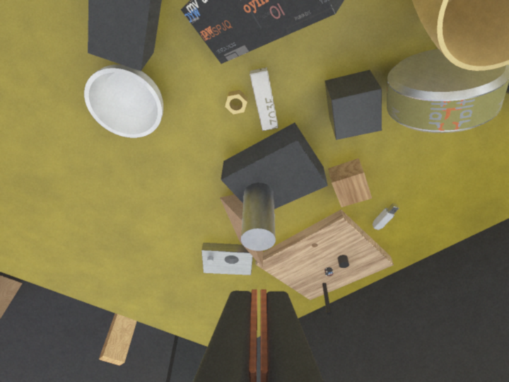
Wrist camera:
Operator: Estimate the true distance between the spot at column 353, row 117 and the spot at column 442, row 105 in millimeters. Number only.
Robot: 71
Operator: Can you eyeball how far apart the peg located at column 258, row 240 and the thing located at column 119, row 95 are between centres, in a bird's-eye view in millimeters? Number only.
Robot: 162
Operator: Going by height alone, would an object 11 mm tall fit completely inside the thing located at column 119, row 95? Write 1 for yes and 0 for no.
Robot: 1
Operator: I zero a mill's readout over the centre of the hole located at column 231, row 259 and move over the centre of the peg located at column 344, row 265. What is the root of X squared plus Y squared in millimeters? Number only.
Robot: 161
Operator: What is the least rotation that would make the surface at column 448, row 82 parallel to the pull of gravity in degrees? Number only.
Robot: 0
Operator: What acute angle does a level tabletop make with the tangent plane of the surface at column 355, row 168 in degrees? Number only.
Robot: 90
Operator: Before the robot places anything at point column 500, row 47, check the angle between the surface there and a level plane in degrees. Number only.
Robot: 85
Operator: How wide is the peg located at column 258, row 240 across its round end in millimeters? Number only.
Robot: 33
